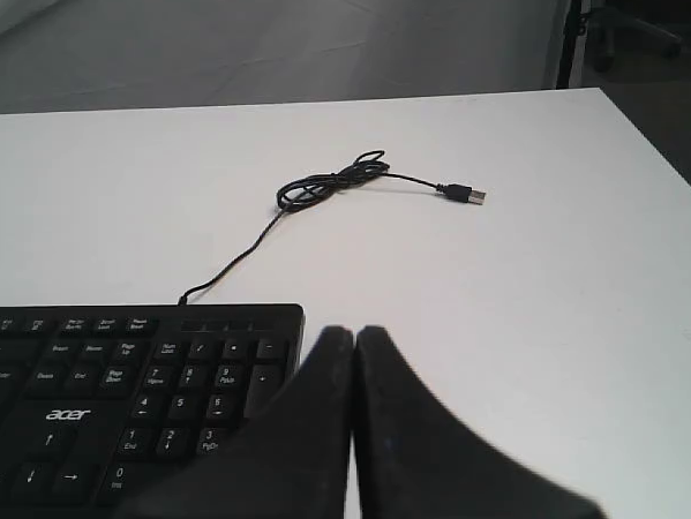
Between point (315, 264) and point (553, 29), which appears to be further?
point (553, 29)

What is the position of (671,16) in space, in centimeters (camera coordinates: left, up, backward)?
(-151.5, 112.8, -262.0)

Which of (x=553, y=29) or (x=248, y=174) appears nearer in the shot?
(x=248, y=174)

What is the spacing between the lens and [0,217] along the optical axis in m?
0.485

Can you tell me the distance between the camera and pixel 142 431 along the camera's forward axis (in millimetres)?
288

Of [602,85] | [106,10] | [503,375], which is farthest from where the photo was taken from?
[602,85]

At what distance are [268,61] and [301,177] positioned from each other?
62.1cm

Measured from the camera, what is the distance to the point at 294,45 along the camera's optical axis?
41.01 inches

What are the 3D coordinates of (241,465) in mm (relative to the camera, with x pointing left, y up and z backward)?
(12, -23, -65)

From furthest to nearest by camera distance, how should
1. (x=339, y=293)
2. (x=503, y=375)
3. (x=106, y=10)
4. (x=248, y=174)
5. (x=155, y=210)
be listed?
(x=106, y=10)
(x=248, y=174)
(x=155, y=210)
(x=339, y=293)
(x=503, y=375)

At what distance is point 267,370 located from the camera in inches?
12.39

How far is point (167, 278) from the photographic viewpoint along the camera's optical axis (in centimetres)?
41.4

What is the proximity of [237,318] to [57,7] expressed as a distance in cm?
91.0

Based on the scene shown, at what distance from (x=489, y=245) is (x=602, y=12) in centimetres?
260.7

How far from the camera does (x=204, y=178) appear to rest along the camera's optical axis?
1.733ft

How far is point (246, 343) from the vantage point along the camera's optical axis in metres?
0.331

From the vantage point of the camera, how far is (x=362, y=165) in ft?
1.704

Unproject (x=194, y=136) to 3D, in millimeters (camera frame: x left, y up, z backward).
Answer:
(160, 130, -601)

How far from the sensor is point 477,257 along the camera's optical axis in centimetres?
41.8

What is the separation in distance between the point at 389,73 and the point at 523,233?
71.6cm

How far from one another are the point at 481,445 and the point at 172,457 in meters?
0.237

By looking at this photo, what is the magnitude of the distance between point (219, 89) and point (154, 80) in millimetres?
122
